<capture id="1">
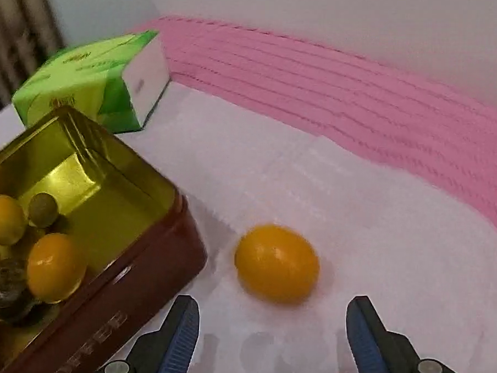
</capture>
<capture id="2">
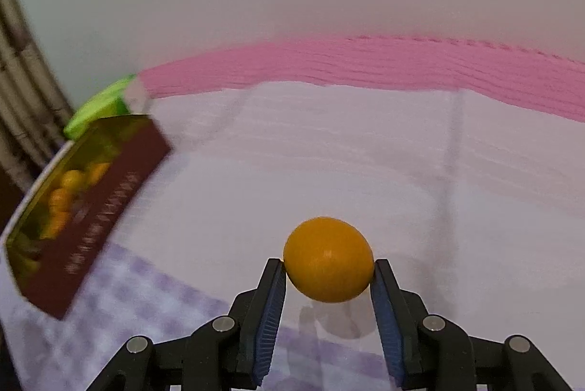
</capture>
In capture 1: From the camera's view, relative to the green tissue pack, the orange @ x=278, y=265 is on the right.
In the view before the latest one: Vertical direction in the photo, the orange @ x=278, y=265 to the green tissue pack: up.
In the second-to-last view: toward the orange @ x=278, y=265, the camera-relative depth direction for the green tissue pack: closer
